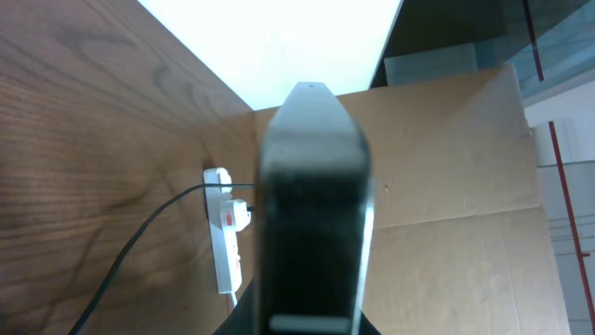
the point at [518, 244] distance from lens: 81.8 cm
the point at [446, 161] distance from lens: 85.0 cm
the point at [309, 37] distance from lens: 55.1 cm
